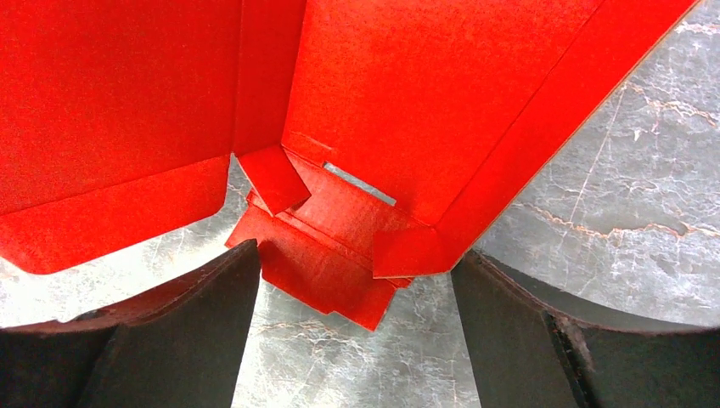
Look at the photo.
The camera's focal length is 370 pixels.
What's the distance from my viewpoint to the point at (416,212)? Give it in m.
0.147
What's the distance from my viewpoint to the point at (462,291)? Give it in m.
0.132
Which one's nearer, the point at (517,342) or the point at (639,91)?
point at (517,342)
